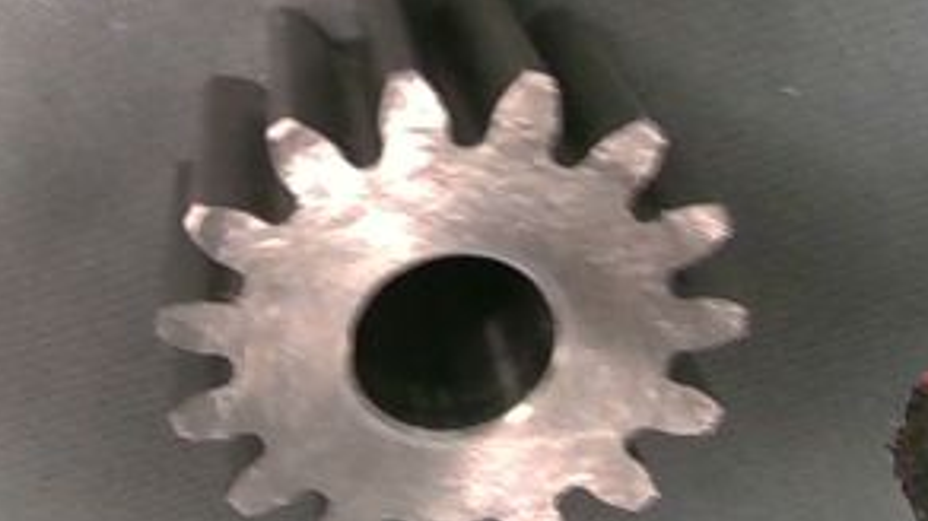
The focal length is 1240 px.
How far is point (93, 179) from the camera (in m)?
0.107
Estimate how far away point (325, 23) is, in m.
0.102
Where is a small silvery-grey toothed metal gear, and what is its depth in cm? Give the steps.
Pixel: (395, 360)
Edge pixels: (207, 106), (650, 497)
Apparent size = √((650 - 207)² + (497 - 106)²) = 591 px
Physical size ≈ 4.5 cm
Depth = focal length · physical size / apparent size = 1240 · 4.5 / 591 = 9.4 cm
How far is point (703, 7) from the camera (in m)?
0.103
